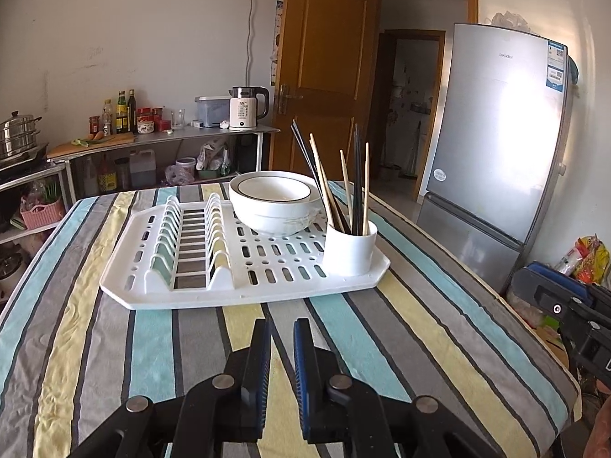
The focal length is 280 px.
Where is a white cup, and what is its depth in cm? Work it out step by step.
Location: (347, 255)
Endpoints: (325, 244), (373, 251)
Span in pixels = √((373 - 325)² + (251 - 244)²) = 49 px
Physical span ≈ 6.4 cm
Distance = focal length · physical span / span in pixels = 280 · 6.4 / 49 = 36.6 cm
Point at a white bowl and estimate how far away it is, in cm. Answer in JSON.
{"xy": [294, 207], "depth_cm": 39.1}
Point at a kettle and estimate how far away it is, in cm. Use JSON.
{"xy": [243, 102], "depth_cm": 127.1}
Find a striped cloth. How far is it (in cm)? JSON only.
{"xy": [68, 354], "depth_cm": 21.8}
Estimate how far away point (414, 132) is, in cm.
350.4
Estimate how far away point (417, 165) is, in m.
3.55
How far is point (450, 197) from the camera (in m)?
0.96
